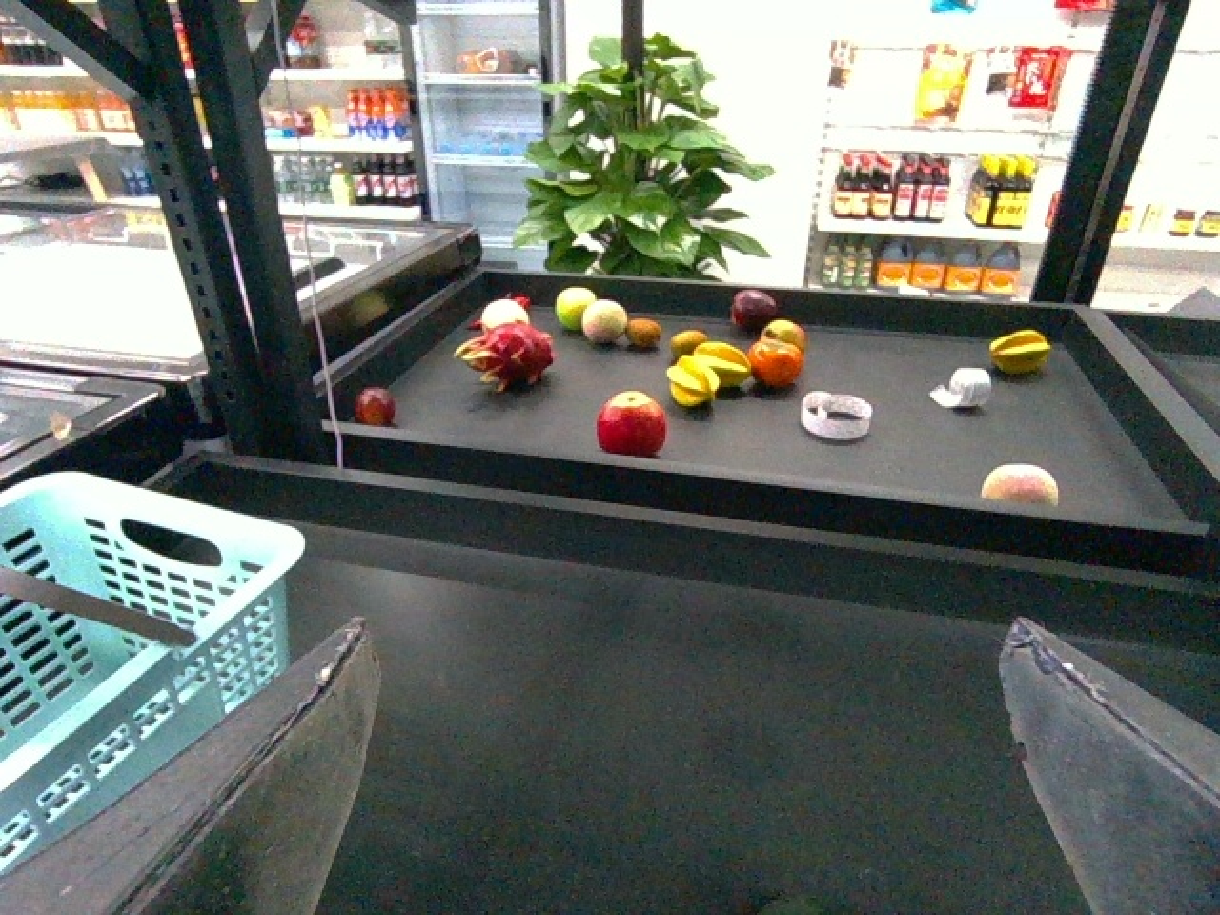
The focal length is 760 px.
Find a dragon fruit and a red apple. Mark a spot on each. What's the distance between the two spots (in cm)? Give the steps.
Dragon fruit: at (509, 355), depth ~ 121.3 cm
Red apple: at (630, 424), depth ~ 100.6 cm
Gap in the image plane ~ 22.2 cm
Depth gap = 121.3 - 100.6 = 20.7 cm
Straight-line distance = sqrt(gap in the image plane**2 + depth gap**2) = sqrt(22.2**2 + 20.7**2) = 30.4 cm
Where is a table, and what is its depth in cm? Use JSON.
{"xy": [668, 725], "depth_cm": 63.9}
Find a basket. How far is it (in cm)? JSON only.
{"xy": [237, 649], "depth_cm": 53.7}
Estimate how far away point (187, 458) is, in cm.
88.3
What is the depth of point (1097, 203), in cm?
150.0
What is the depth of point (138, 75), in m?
0.687
